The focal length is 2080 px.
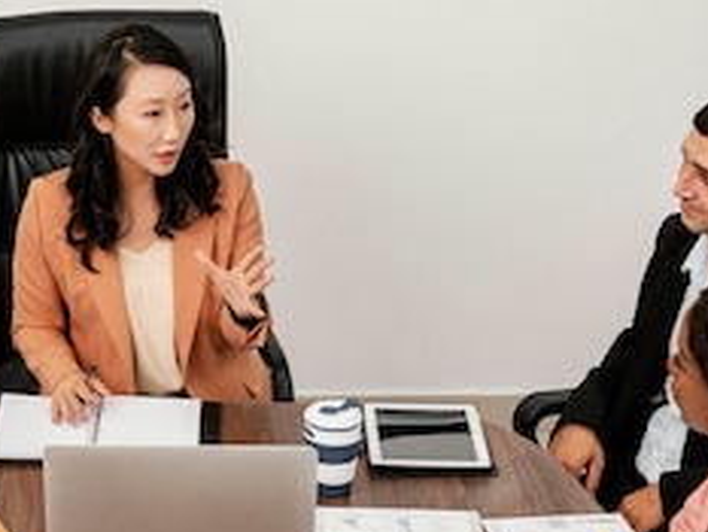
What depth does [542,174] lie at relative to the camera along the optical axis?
488cm

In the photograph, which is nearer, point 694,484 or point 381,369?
point 694,484

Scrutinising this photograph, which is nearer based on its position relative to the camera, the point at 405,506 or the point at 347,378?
the point at 405,506

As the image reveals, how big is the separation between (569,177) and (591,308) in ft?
1.10

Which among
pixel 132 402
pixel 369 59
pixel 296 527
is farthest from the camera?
pixel 369 59

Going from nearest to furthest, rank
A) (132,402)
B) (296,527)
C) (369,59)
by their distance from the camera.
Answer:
1. (296,527)
2. (132,402)
3. (369,59)

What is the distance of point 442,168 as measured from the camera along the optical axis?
16.0 feet

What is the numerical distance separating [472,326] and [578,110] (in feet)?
1.90

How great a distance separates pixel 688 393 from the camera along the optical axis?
2.59 metres

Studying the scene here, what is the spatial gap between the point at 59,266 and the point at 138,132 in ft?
0.91

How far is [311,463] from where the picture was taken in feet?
8.58

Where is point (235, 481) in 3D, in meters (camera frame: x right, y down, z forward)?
(-0.15, 0.27, 2.63)

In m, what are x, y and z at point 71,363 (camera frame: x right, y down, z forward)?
(-0.48, 0.17, 3.51)

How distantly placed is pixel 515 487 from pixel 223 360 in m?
0.81

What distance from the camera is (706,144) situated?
3444 mm

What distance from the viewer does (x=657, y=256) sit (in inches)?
145

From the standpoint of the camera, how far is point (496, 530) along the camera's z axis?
289cm

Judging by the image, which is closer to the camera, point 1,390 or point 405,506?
point 405,506

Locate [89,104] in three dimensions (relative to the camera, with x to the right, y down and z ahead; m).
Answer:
(-0.45, -0.28, 3.54)

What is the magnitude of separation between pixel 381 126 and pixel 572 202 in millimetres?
492

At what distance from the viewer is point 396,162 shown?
485cm

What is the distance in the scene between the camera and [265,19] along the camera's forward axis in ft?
15.5

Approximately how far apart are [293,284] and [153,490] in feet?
7.57
